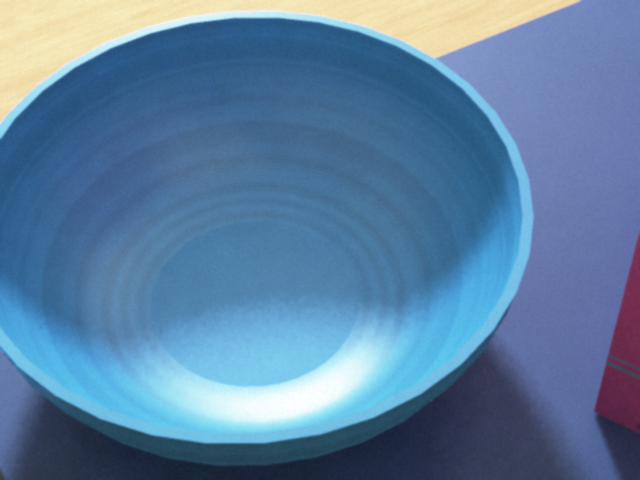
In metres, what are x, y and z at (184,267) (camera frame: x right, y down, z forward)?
(-0.043, 0.009, 0.447)

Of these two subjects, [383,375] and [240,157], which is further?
[240,157]

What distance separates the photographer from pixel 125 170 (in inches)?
17.98

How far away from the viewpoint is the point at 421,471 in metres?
0.403

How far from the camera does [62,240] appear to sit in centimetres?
43.8

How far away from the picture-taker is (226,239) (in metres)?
0.454

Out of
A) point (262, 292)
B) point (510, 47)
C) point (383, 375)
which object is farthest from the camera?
point (510, 47)

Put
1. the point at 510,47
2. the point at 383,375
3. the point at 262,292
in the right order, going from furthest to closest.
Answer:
the point at 510,47
the point at 262,292
the point at 383,375

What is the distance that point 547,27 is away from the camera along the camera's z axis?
1.720 ft

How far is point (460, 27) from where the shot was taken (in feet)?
5.454

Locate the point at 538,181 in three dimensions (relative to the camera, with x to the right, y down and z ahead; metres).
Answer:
(0.073, -0.020, 0.475)

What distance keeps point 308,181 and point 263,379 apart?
3.02 inches

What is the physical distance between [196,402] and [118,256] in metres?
0.061

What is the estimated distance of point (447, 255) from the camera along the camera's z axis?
43.3cm

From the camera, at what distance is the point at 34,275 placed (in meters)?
0.424

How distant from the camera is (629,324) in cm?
37.9

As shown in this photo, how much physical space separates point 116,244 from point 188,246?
0.023 meters

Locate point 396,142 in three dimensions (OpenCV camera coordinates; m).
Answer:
(0.025, -0.031, 0.455)

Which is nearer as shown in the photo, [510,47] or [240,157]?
[240,157]

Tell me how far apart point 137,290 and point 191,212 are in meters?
0.035

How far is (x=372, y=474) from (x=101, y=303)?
0.100m

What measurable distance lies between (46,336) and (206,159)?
0.291ft
